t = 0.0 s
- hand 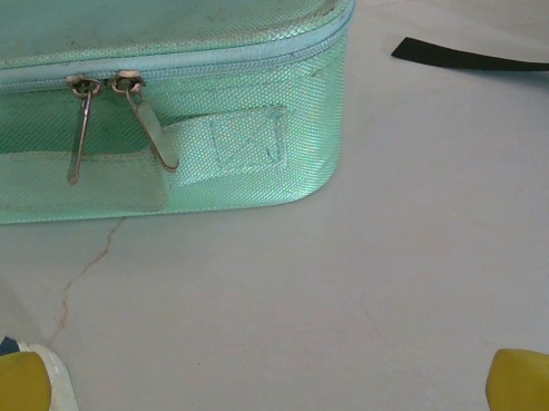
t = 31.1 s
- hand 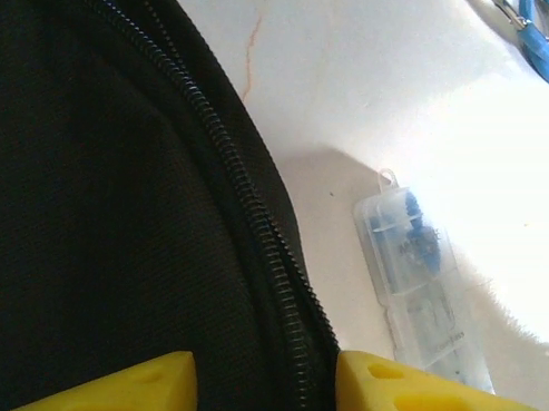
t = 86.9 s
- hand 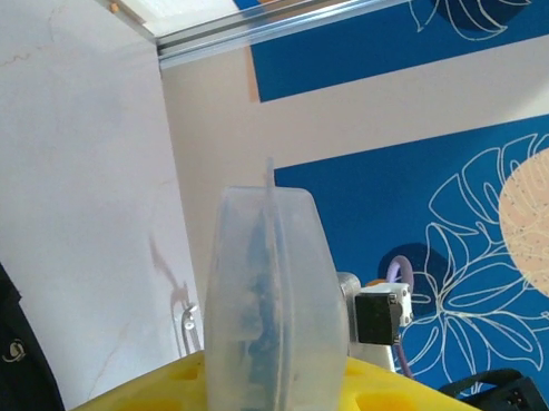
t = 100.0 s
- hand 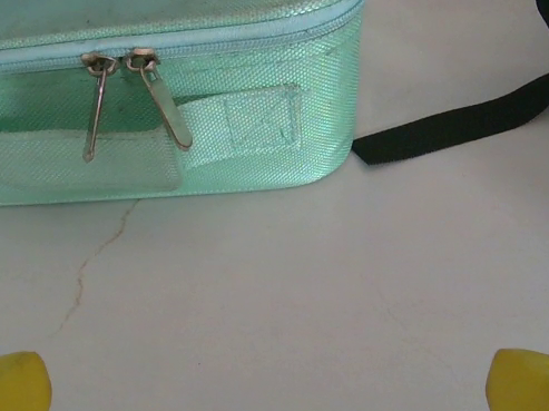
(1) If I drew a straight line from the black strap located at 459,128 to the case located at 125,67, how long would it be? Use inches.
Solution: The Euclidean distance from the black strap located at 459,128 to the case located at 125,67 measures 6.8 inches.
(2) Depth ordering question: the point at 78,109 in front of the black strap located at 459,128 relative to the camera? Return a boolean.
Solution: true
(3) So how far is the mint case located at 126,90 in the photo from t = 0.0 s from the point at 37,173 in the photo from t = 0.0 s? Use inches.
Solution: The estimated distance from the point at 37,173 in the photo from t = 0.0 s to the mint case located at 126,90 in the photo from t = 0.0 s is 2.4 inches.
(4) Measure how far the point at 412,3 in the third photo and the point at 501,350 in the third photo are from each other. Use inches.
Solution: From the point at 412,3 in the third photo to the point at 501,350 in the third photo it is 21.0 inches.
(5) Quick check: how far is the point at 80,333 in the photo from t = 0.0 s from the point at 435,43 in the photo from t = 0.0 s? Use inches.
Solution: The distance of the point at 80,333 in the photo from t = 0.0 s from the point at 435,43 in the photo from t = 0.0 s is about 11.6 inches.
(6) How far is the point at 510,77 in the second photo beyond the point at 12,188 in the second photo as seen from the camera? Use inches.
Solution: The range offset of the point at 510,77 in the second photo beyond the point at 12,188 in the second photo is 6.5 inches.
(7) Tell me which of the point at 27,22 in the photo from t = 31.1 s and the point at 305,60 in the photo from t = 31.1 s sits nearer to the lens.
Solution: The point at 27,22 in the photo from t = 31.1 s and the point at 305,60 in the photo from t = 31.1 s differ in depth, and the closer of them is the point at 27,22 in the photo from t = 31.1 s.
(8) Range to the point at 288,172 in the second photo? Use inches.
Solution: The point at 288,172 in the second photo sits 7.7 inches from the camera.
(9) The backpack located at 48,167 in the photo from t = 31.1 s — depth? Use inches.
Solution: The depth of the backpack located at 48,167 in the photo from t = 31.1 s is 5.1 inches.
